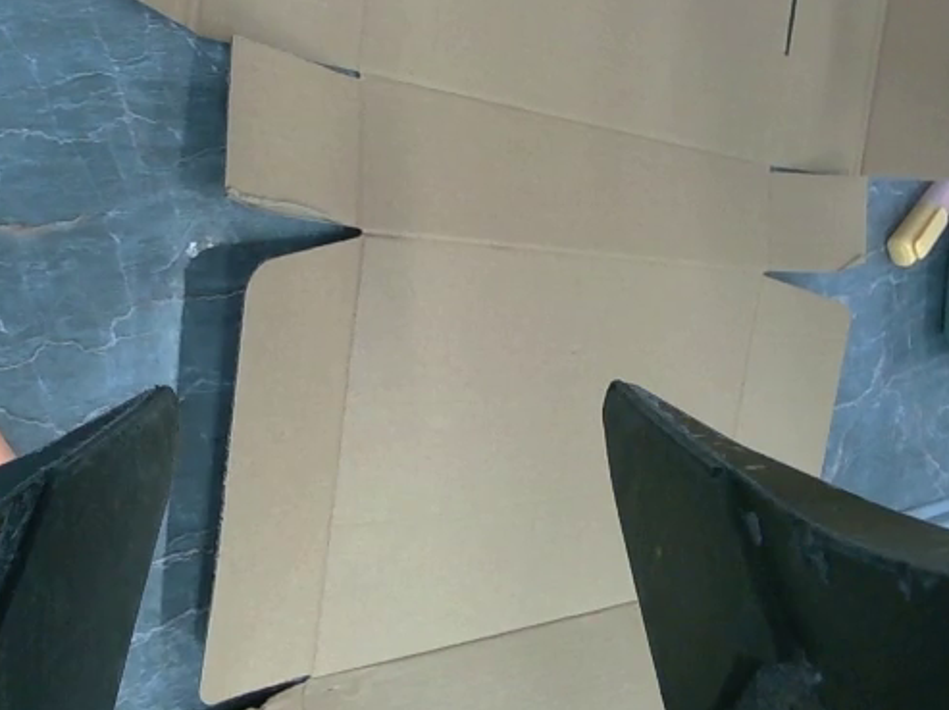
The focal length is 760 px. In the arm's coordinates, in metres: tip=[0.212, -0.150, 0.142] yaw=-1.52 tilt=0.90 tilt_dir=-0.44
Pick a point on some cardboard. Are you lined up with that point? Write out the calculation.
Cardboard: pixel (757, 0)
Spot straight below the gripper: (196, 317)
Offset right in the picture ~ 0.296 m
Offset up in the picture ~ 0.145 m
Picture right, in the arm's axes = (cos(yaw), sin(yaw)) = (cos(-1.52), sin(-1.52)) = (0.051, -0.999)
Picture up, in the arm's axes = (-sin(yaw), cos(yaw)) = (0.999, 0.051)
Move = offset right * picture right + offset up * picture up = 0.296 * (0.051, -0.999) + 0.145 * (0.999, 0.051) = (0.160, -0.288) m
Target = tip + move = (0.212, -0.150) + (0.160, -0.288) = (0.372, -0.438) m
Length of the move = sqrt(0.160**2 + (-0.288)**2) = 0.329 m
Lined up (within 0.02 m)? 0.329 >= 0.02, so no
